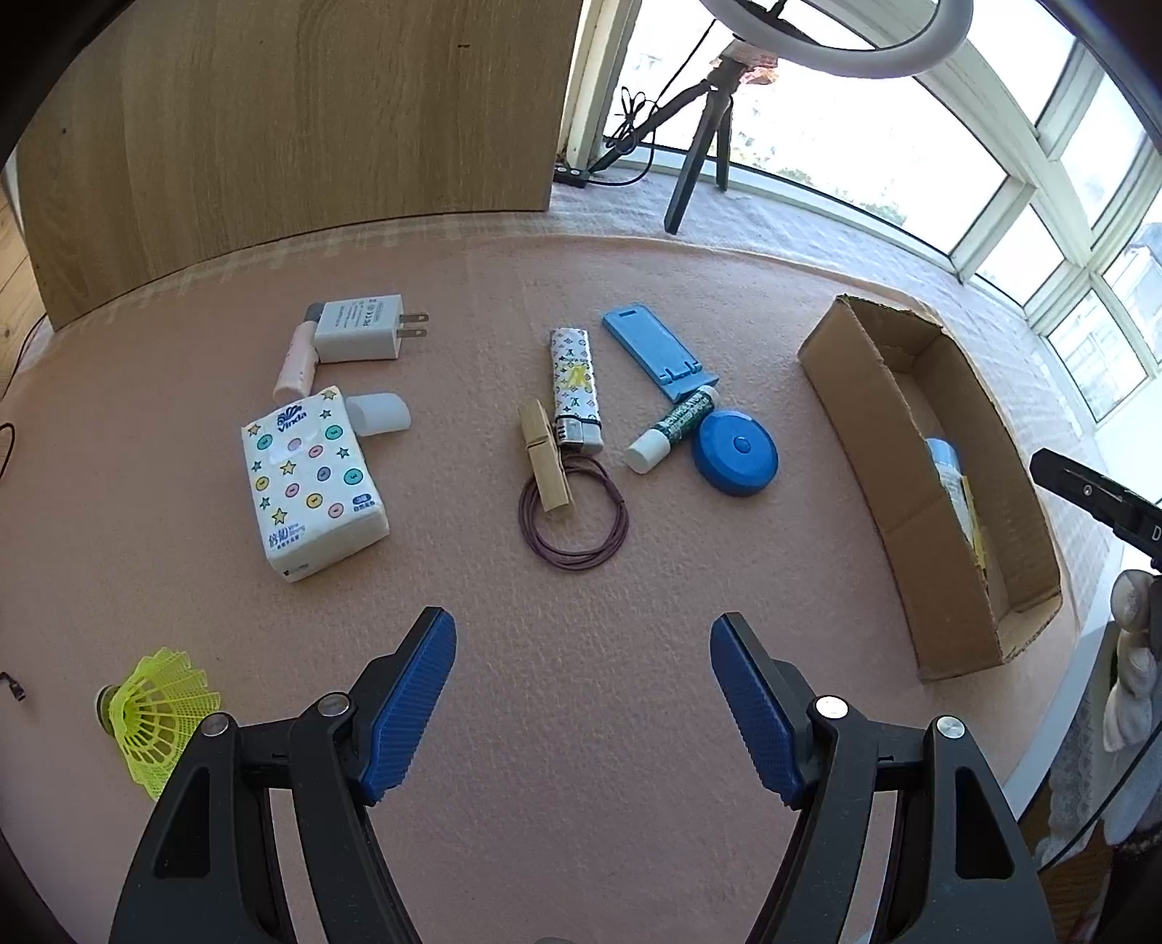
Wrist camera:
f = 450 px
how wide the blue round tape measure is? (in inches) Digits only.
1.9
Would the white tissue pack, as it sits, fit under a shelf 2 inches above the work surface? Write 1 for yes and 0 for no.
1
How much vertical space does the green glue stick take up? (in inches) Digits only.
0.6
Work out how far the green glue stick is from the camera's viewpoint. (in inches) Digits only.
8.4
